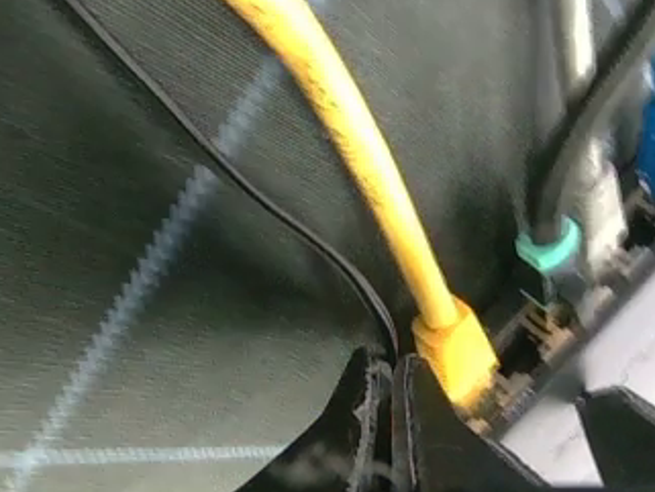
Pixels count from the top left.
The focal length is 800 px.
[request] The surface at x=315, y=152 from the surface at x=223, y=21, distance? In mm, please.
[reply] 28 mm.
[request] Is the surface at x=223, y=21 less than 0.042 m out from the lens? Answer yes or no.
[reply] No.
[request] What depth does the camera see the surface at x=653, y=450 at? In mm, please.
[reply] 183 mm.
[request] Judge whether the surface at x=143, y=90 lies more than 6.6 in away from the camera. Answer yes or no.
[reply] No.
